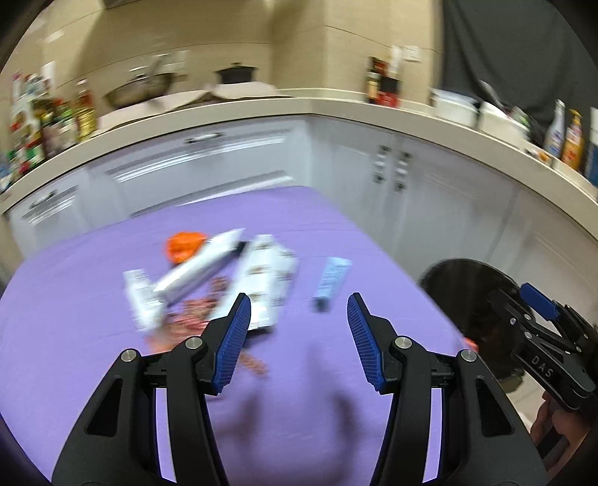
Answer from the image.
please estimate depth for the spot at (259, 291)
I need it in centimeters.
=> That's 19.8 centimeters.
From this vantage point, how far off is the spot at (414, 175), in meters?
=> Around 0.551 meters.
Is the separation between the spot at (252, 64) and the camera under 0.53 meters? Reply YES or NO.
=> NO
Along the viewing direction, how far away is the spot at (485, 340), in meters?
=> About 0.360 meters.
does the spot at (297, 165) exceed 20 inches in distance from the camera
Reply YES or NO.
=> YES
